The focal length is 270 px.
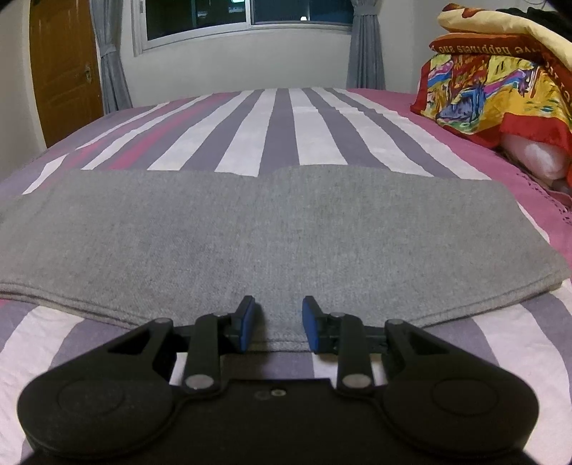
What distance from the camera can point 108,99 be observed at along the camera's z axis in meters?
1.522

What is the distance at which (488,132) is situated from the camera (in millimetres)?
410

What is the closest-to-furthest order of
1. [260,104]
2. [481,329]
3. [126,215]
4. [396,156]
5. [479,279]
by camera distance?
[481,329] → [479,279] → [126,215] → [396,156] → [260,104]

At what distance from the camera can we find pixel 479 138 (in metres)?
0.437

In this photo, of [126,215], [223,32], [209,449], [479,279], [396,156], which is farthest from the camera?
[223,32]

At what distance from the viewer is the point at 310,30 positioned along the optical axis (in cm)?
148.8

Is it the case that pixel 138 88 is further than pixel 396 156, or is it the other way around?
pixel 138 88

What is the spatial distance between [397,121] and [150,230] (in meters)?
0.549

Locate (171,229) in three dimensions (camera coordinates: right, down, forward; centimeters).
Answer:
(-9.2, -1.7, 20.8)

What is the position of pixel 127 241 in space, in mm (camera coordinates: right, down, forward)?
(-131, -7, 198)

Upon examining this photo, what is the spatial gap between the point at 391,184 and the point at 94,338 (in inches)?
10.68

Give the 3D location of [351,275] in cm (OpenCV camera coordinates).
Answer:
(4.1, 1.6, 16.4)

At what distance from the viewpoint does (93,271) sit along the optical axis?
170mm

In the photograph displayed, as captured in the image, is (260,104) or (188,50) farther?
(188,50)

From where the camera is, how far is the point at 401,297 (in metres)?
0.148

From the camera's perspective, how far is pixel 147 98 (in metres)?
1.703

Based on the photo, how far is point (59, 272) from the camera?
16.9 cm

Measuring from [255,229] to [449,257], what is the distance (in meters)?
0.148

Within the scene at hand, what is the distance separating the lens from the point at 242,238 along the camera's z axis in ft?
0.644

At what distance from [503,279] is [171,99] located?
2245mm

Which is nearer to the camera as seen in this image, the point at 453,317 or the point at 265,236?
the point at 453,317

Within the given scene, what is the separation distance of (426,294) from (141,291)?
181 mm

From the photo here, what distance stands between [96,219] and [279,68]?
76.47 inches
